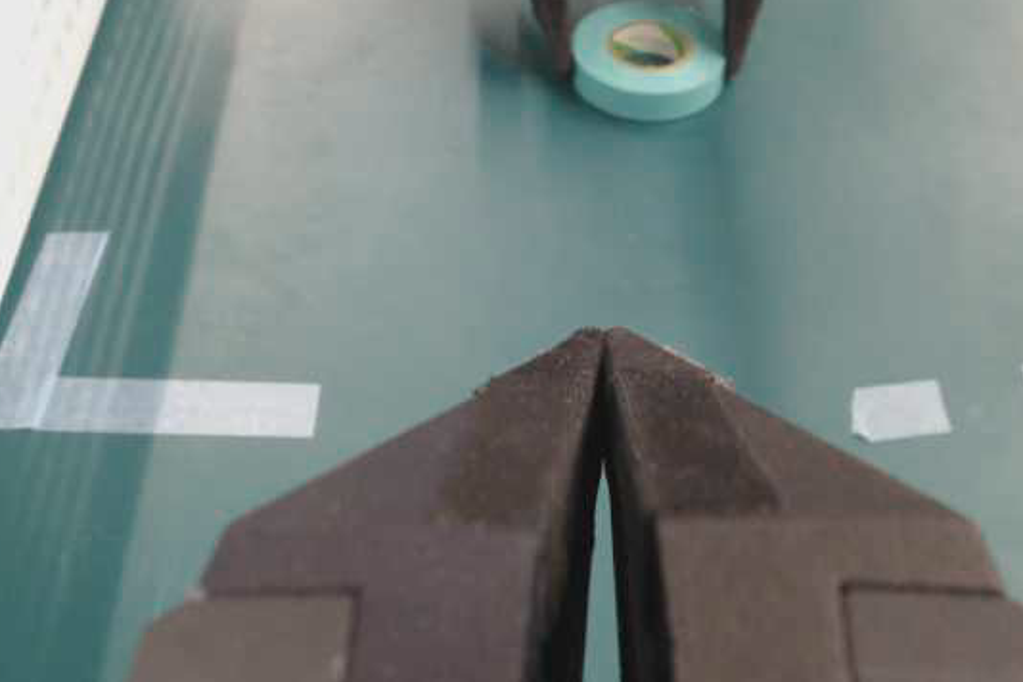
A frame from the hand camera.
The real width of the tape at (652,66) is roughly 5.1 centimetres.
